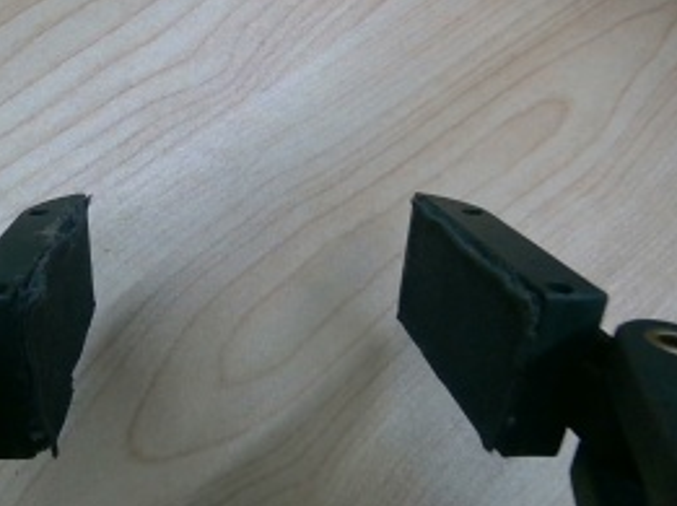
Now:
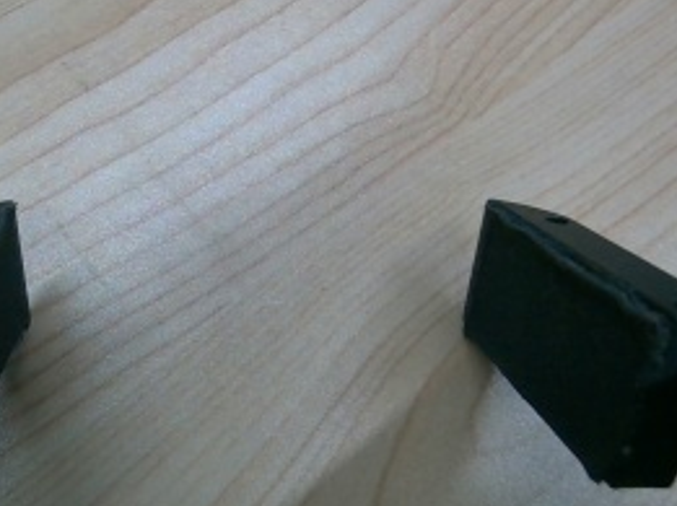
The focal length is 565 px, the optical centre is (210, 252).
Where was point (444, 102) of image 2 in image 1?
[236, 78]
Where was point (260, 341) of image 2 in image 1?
hidden
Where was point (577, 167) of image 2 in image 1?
[347, 133]
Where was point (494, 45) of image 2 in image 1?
[289, 23]
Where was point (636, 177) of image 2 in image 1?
[399, 141]
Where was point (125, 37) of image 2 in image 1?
out of view
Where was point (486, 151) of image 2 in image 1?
[268, 122]
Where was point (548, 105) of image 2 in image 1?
[330, 77]
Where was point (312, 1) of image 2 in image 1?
out of view
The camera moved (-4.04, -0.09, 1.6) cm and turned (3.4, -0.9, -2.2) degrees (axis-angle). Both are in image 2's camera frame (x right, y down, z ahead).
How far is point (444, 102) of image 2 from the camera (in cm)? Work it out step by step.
In image 1: (236, 78)
Lens distortion: small
With the camera's turn undone = (236, 78) rotated by (-3.4, 0.9, 2.2) degrees = (250, 115)
Shift in x = 250 - 444 = -194 px
Pixels from centre = 250 - 210 = 40 px
Depth = (focal length * move right - pixels from centre * move ahead) / shift = (565 * (-4.04) - 40 * 1.6) / (-194) = (-2282.6 - 64) / (-194) = -2346.6 / (-194) = 12.1 cm
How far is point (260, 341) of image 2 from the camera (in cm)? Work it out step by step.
In image 1: hidden, so can't triangulate
Depth ~ 9.9 cm
